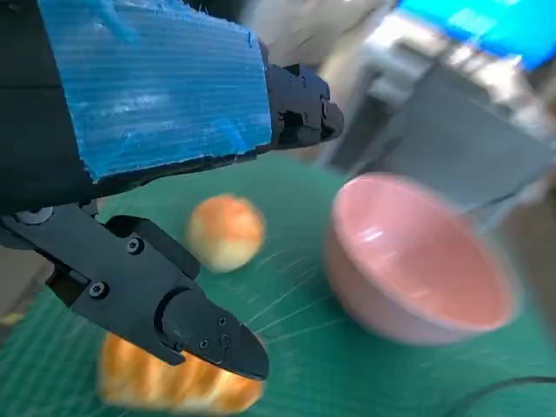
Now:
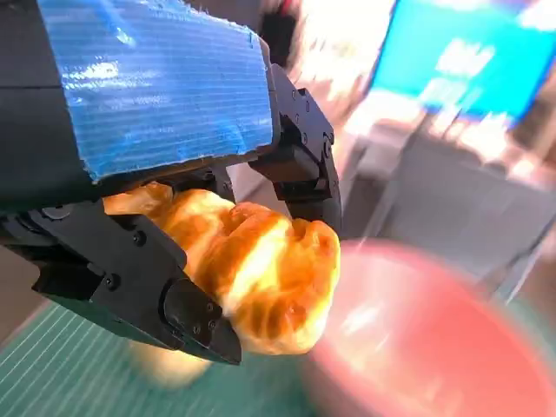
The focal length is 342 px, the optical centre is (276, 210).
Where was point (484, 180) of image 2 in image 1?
[489, 121]
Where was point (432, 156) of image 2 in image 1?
[445, 91]
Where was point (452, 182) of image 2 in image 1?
[458, 120]
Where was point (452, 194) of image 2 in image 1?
[455, 131]
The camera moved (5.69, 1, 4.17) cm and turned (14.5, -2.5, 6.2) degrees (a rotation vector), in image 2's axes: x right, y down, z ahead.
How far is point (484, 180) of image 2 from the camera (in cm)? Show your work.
In image 1: (489, 121)
Lens distortion: small
Corrected for the turn = (489, 121) rotated by (-14.5, 2.5, -6.2) degrees = (495, 185)
Disparity in x = 495 - 484 = 11 px
Pixels from centre = 495 - 276 = 219 px
Depth = (focal length * move right - pixels from centre * move ahead) / disparity = (342 * 5.69 - 219 * 4.17) / 11 = (1945.98 - 913.23) / 11 = 1032.75 / 11 = 93.9 cm
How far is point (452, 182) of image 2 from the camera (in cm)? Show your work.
In image 1: (458, 120)
Lens distortion: small
Corrected for the turn = (458, 120) rotated by (-14.5, 2.5, -6.2) degrees = (464, 188)
Disparity in x = 464 - 452 = 12 px
Pixels from centre = 464 - 276 = 188 px
Depth = (focal length * move right - pixels from centre * move ahead) / disparity = (342 * 5.69 - 188 * 4.17) / 12 = (1945.98 - 783.96) / 12 = 1162.02 / 12 = 96.8 cm
